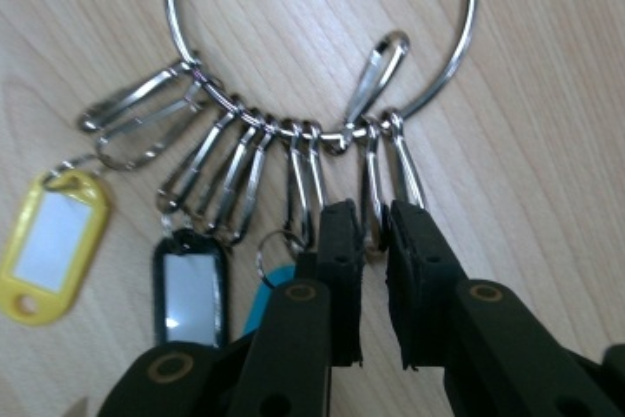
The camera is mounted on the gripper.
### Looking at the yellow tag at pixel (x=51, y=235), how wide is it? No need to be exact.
2 cm

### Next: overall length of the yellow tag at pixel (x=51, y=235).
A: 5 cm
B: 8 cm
A: 5 cm

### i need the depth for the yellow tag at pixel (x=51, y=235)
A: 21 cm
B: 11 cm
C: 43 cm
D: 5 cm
B: 11 cm

